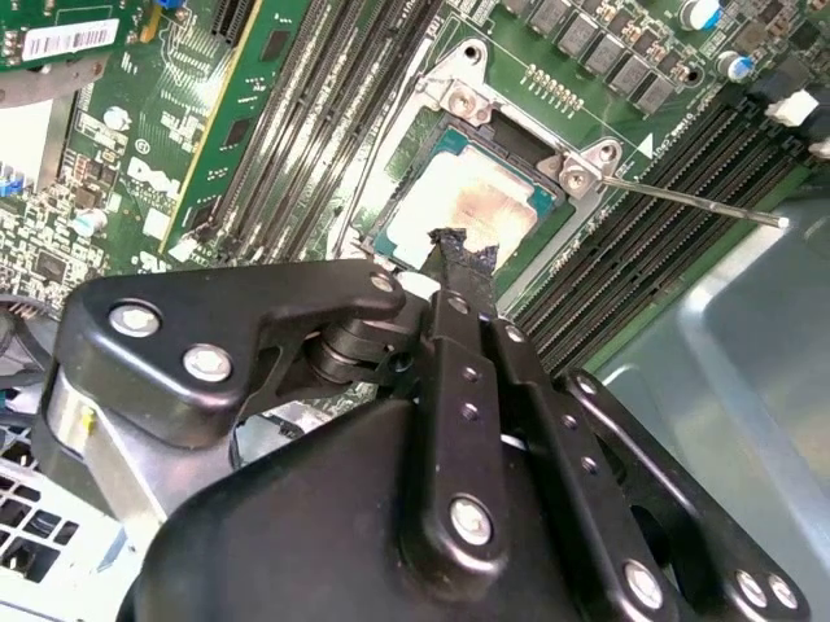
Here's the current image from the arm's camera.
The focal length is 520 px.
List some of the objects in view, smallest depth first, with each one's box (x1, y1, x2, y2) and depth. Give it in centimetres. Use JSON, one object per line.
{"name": "green motherboard", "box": [0, 0, 830, 368], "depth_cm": 14.9}
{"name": "green circuit board", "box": [0, 0, 830, 306], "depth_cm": 17.8}

